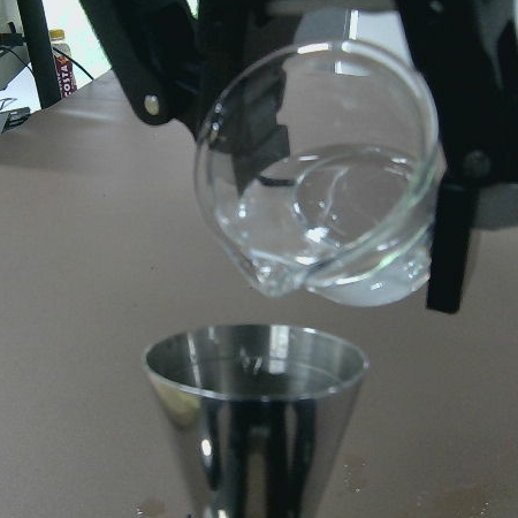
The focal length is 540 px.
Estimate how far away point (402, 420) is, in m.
0.339
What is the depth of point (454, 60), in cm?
9.2
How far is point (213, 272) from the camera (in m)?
0.486
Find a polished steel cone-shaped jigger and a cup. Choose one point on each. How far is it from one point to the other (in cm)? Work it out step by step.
Polished steel cone-shaped jigger: at (265, 442), depth: about 10.0 cm
Cup: at (318, 160), depth: about 11.5 cm
Offset in the image plane: about 5.7 cm
Depth offset = 11.5 - 10.0 = 1.5 cm
Distance = sqrt(offset in the image plane^2 + depth offset^2) = sqrt(5.7^2 + 1.5^2) = 5.9 cm
